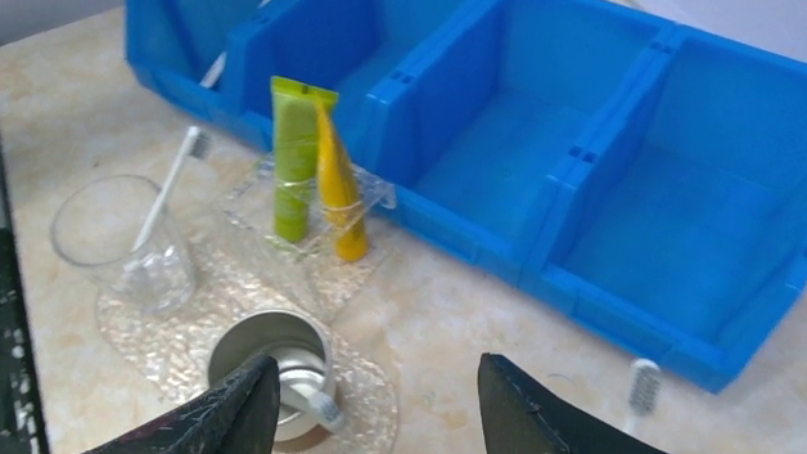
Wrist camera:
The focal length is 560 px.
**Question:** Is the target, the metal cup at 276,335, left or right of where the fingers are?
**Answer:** left

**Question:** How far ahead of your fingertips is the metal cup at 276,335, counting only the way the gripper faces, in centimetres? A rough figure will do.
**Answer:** about 14 centimetres

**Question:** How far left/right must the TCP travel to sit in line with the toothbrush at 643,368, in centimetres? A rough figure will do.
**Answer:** right 10 centimetres

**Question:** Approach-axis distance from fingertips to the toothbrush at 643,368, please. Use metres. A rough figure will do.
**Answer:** about 0.04 metres

